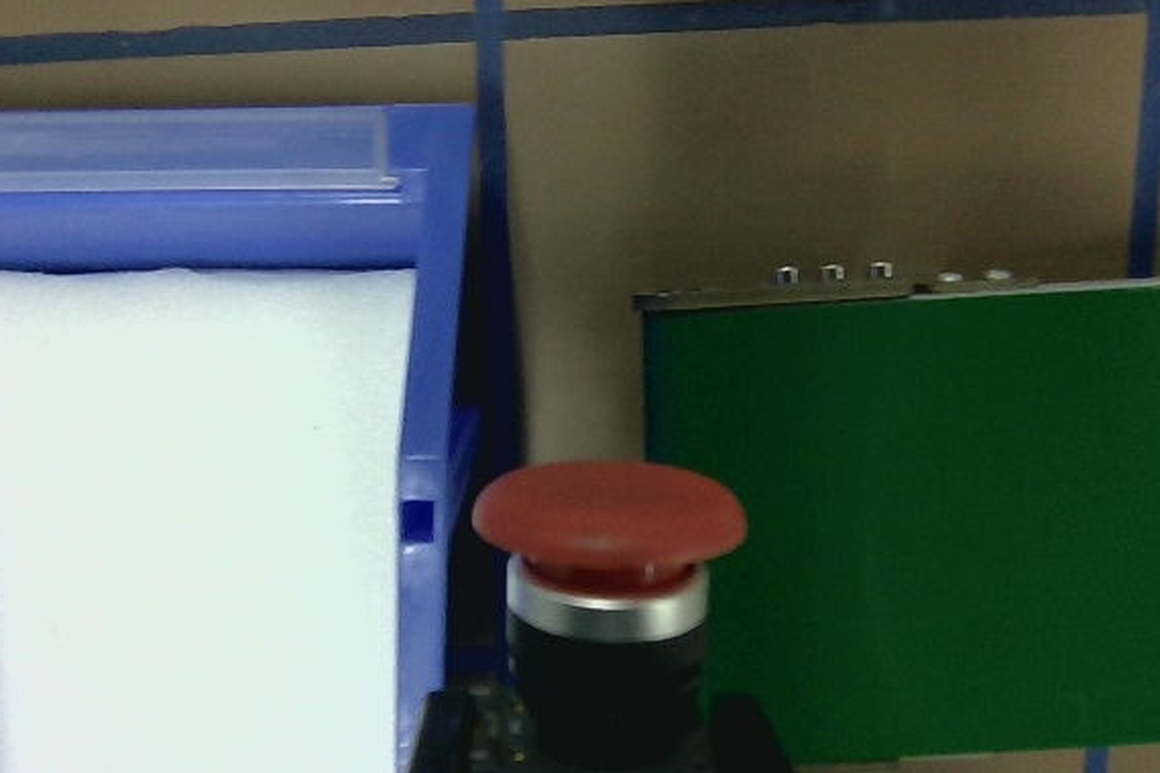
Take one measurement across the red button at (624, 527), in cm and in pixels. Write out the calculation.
Real size ~ 3.8 cm
Endpoints: (475, 527), (745, 527)
Apparent size = 745 - 475 = 270 px
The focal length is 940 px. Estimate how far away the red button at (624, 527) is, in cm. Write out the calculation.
Distance = focal length * real size / apparent size = 940 * 3.8 / 270 = 13.2 cm
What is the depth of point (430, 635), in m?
0.23
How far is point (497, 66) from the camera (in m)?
0.34
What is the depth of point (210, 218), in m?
0.29
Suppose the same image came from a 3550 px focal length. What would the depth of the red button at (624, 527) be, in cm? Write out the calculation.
Distance = focal length * real size / apparent size = 3550 * 3.8 / 270 = 50.0 cm
